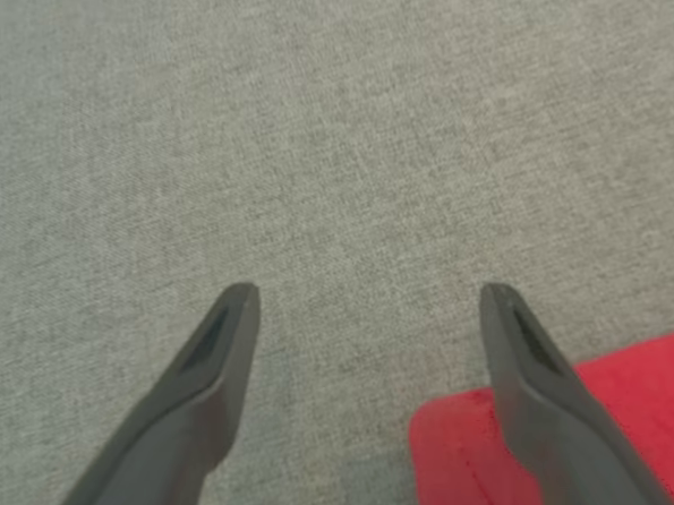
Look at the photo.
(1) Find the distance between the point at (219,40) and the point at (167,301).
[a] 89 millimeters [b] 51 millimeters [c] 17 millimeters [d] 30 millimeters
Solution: a
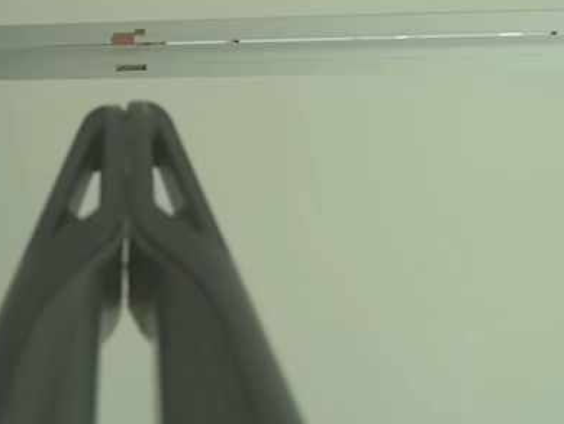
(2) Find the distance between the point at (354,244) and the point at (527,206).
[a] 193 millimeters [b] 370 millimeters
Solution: a
